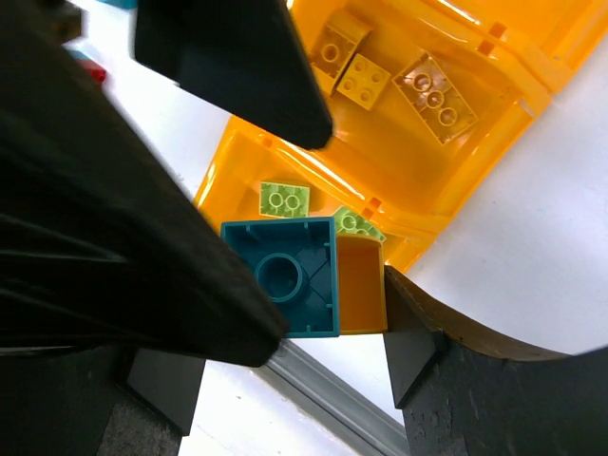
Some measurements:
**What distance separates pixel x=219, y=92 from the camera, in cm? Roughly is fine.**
Roughly 13 centimeters.

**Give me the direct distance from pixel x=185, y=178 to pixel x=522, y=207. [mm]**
Roughly 319 millimeters.

